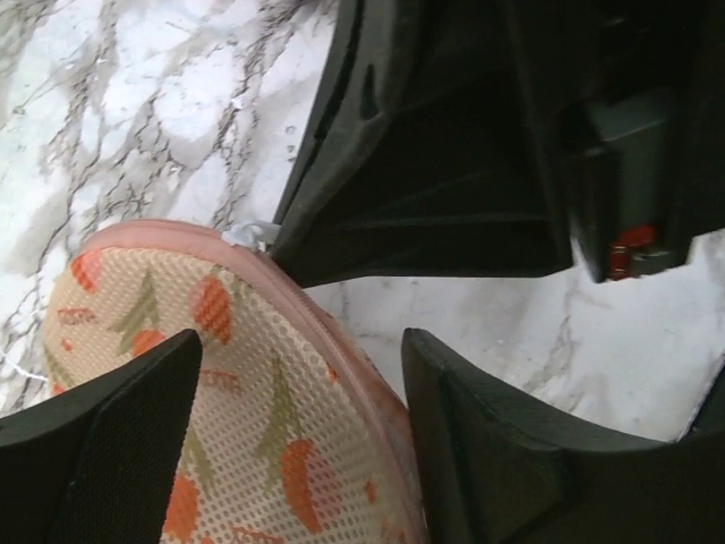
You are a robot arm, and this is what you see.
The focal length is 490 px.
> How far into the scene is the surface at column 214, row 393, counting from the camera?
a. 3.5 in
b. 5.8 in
b
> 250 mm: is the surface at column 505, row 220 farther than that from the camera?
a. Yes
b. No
b
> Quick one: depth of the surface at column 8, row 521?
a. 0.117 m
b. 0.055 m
b
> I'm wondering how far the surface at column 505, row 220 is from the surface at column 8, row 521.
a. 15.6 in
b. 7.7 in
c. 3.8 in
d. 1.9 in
c
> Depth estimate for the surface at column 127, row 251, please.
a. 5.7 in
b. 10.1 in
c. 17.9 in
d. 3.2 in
a
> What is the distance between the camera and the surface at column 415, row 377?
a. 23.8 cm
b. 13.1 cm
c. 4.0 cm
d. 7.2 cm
b
